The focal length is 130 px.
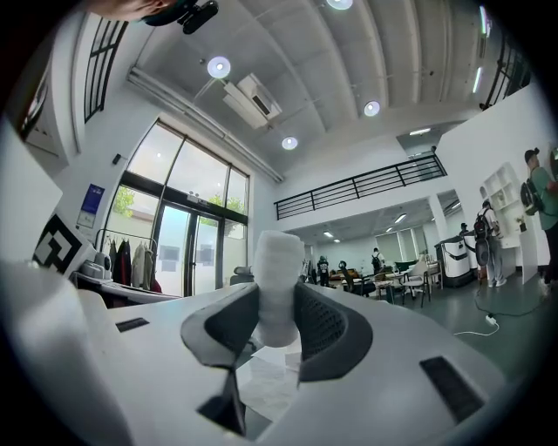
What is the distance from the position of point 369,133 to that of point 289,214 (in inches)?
172.51

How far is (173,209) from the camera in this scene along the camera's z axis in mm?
2441

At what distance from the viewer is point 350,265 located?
630.5cm

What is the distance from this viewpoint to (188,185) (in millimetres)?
2831

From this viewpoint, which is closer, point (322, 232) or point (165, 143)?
point (165, 143)

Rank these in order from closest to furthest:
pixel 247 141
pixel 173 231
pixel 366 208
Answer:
1. pixel 173 231
2. pixel 366 208
3. pixel 247 141

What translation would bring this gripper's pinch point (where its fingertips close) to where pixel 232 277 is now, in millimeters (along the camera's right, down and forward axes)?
(-774, 912, 1941)

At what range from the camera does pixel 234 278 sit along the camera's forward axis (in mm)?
2025

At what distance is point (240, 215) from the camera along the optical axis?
4.029 m

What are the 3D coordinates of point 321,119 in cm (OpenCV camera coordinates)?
(162.2, -384.1, 417.1)

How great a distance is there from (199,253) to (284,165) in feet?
16.124

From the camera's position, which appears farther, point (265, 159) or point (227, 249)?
point (265, 159)

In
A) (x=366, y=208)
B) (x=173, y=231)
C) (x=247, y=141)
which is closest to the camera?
(x=173, y=231)

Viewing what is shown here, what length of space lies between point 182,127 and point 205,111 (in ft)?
3.057

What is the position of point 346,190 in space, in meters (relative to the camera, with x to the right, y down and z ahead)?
(2.217, -0.982, 3.967)

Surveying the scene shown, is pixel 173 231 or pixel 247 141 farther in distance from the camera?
pixel 247 141

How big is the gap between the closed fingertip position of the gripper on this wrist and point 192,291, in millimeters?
3267

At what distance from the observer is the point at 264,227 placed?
4565 millimetres

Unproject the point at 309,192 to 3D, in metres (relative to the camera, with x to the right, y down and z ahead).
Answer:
(1.116, -1.041, 4.710)

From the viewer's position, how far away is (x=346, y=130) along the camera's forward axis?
14.058 feet

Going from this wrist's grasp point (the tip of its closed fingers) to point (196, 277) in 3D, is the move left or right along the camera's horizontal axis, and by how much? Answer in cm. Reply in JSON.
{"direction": "left", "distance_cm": 182.7}

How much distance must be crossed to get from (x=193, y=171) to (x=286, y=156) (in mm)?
4109

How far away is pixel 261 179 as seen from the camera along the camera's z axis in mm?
5131

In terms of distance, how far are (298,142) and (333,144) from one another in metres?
1.458

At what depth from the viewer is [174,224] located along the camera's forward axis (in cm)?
242.1

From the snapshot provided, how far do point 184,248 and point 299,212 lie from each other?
377.3 centimetres

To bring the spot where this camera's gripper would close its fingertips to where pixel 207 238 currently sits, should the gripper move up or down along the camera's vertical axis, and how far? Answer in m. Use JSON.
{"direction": "down", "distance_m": 0.394}
